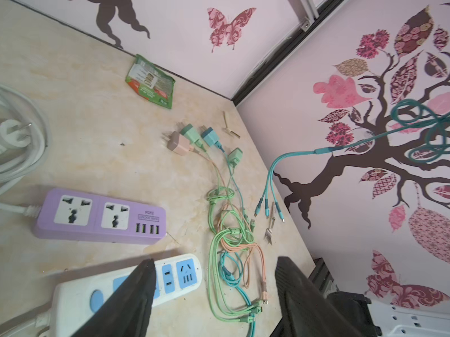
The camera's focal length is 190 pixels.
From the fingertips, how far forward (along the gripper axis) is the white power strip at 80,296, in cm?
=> 6.1
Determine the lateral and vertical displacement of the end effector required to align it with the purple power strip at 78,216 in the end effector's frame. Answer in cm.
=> left by 16.8; down by 7.5
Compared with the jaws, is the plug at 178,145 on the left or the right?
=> left
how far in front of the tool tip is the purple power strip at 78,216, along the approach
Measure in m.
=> 0.123
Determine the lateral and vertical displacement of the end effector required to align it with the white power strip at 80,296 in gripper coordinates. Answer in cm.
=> left by 14.2; down by 12.4
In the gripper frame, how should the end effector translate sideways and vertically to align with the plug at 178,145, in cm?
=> left by 7.8; down by 7.8
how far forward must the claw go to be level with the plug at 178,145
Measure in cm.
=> 34.8
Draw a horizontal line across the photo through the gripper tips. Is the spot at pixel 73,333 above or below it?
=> below
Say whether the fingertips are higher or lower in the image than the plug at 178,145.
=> lower
